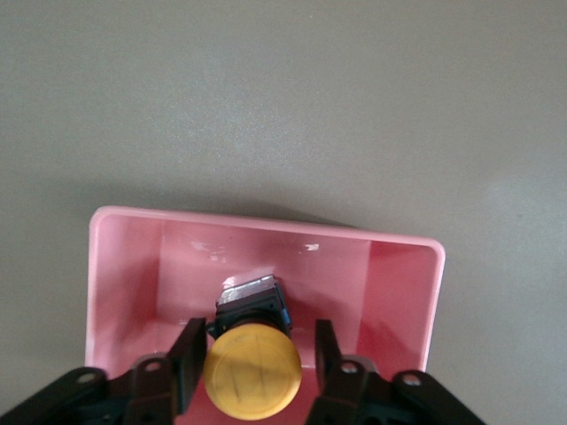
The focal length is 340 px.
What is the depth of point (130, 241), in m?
0.160
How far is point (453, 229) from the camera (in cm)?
21.6
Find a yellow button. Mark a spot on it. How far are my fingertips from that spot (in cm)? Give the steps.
Where the fingertips would meet: pixel (263, 338), depth: about 16.4 cm
Yellow button: pixel (252, 363), depth: about 13.1 cm
Forward = object depth - fingertip depth = 13.1 - 16.4 = -3.3 cm
Right of the fingertips: about -0.2 cm
Down from the fingertips: about -0.2 cm
Straight-line distance = sqrt(forward^2 + right^2 + down^2) = sqrt((-3.3)^2 + (-0.2)^2 + (-0.2)^2) = 3.3 cm
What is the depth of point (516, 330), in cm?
22.7
